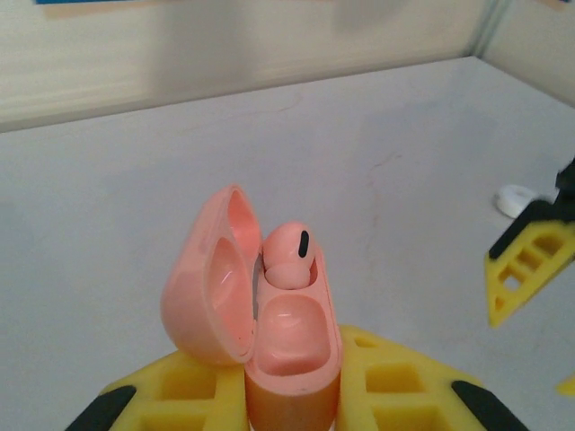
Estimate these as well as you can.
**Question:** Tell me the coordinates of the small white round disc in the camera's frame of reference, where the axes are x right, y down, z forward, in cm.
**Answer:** (25.8, -1.9, 40.2)

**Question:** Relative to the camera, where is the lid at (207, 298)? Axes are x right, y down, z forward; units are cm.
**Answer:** (-1.5, 1.5, 6.4)

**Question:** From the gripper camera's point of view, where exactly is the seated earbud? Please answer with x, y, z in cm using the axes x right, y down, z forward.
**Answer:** (0.0, 1.0, 9.5)

